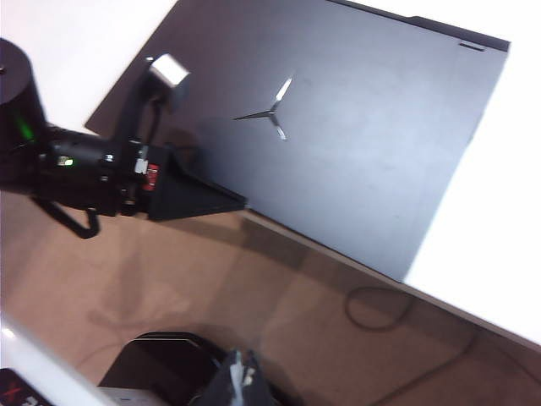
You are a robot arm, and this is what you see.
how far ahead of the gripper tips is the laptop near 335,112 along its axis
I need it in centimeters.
30.6 cm.

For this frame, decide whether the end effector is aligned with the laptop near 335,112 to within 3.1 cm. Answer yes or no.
No.

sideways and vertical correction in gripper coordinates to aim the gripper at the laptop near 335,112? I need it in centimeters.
Right by 6.1 cm and down by 4.0 cm.

